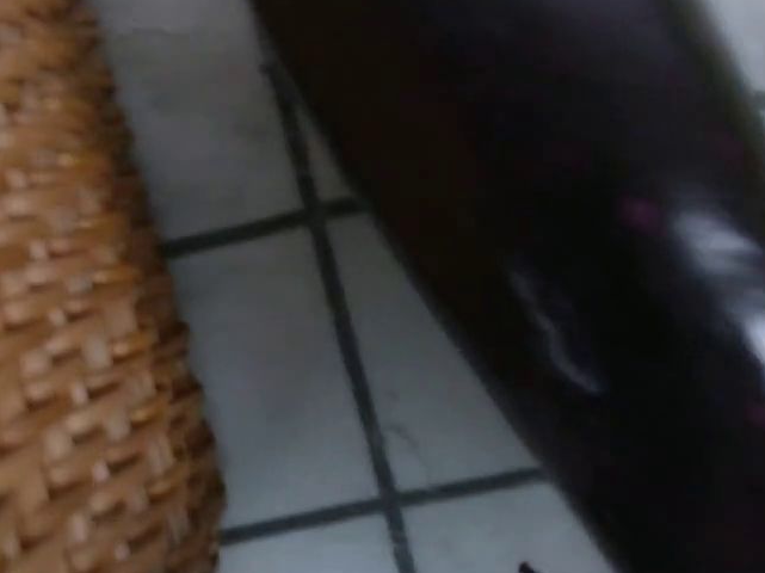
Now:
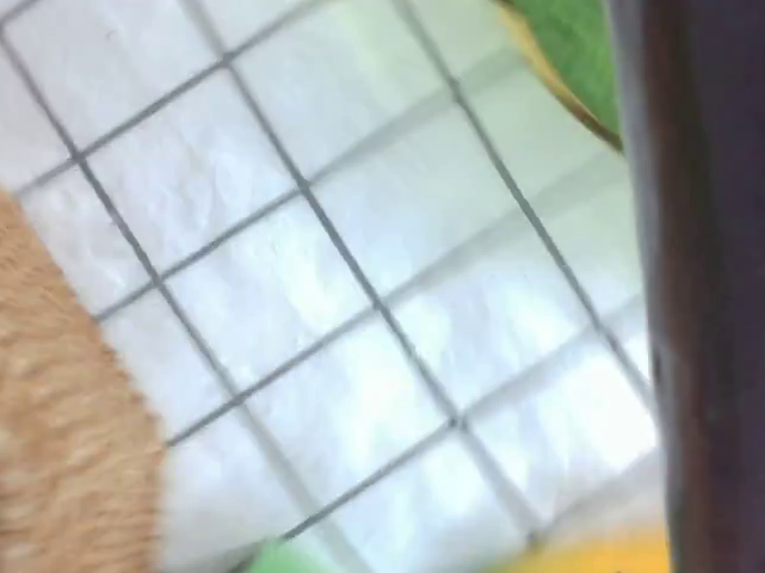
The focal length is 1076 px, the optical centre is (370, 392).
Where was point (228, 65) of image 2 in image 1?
out of view
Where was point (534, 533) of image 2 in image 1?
out of view
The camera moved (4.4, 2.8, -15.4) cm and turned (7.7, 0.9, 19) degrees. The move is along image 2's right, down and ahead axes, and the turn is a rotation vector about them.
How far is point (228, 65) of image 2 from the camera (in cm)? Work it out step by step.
Same point in image 1: out of view, so can't triangulate
Estimated depth ≈ 30.6 cm
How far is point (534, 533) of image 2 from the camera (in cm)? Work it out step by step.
Same point in image 1: out of view, so can't triangulate
Estimated depth ≈ 30.6 cm
